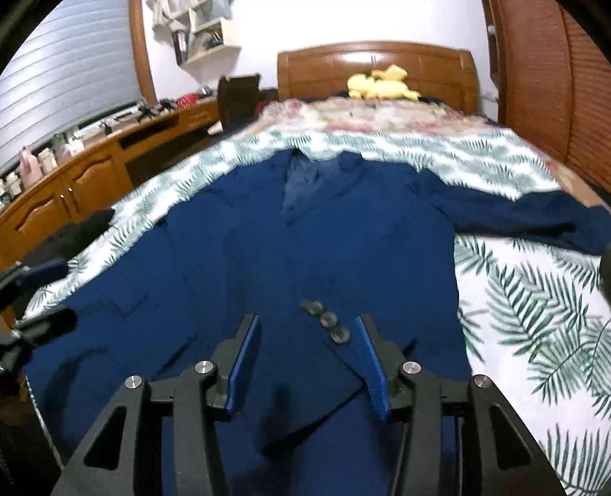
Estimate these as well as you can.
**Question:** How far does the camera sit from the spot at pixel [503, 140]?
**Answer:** 540 mm

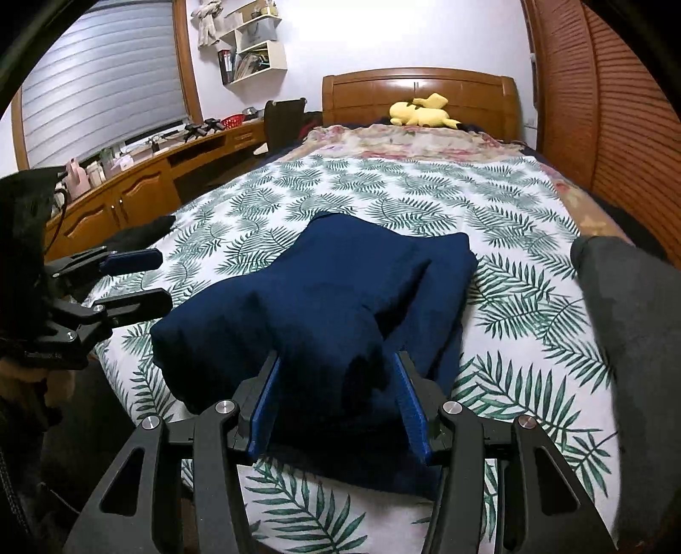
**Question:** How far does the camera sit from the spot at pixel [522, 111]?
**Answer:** 1193 mm

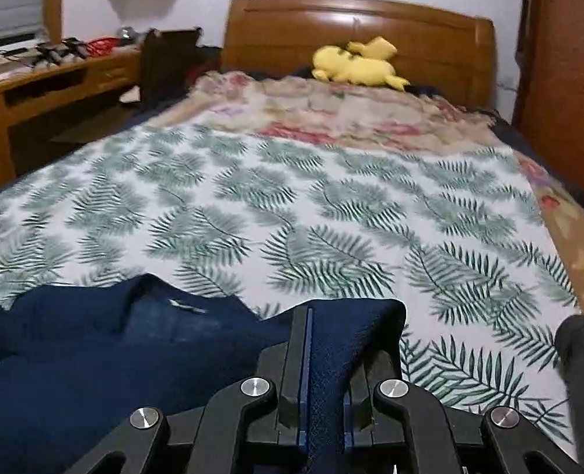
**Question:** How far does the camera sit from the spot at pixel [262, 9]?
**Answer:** 1649 mm

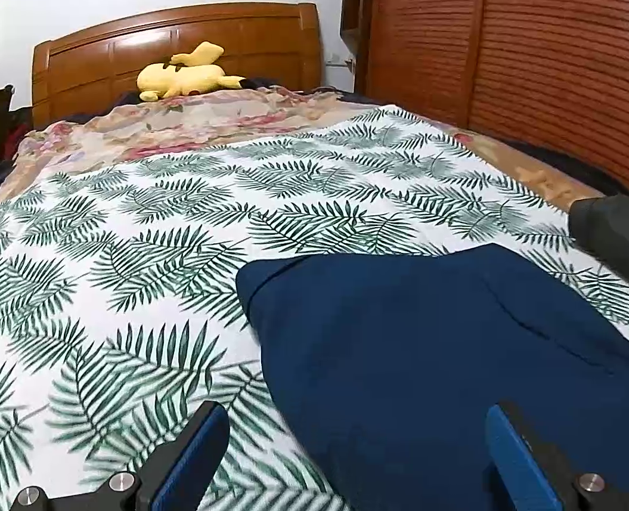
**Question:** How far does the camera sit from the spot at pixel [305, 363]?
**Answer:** 205 mm

